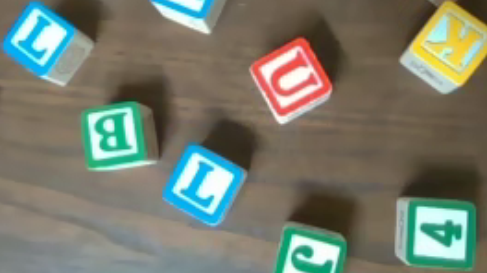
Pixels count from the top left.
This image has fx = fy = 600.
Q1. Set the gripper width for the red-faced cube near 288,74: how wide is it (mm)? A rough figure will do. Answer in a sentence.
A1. The true width of the red-faced cube near 288,74 is 30 millimetres.

